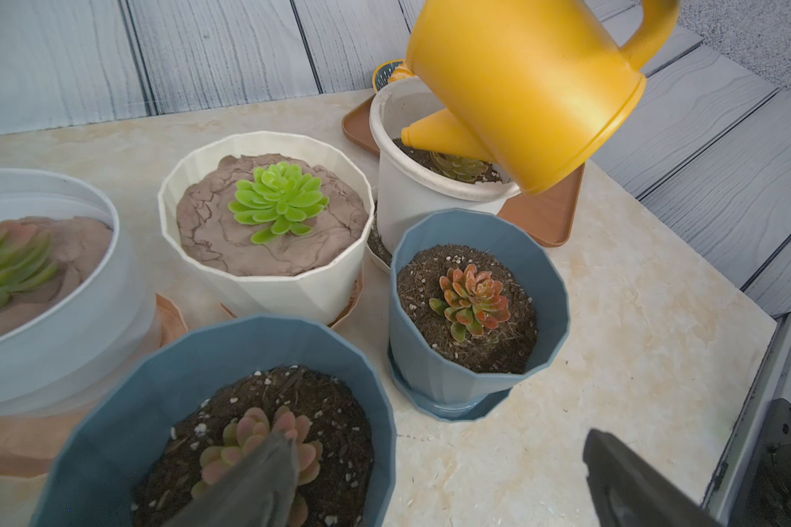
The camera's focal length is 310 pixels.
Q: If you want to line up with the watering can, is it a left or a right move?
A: Right.
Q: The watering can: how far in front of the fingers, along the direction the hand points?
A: Roughly 12.3 centimeters.
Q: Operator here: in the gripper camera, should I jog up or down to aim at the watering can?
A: Up.
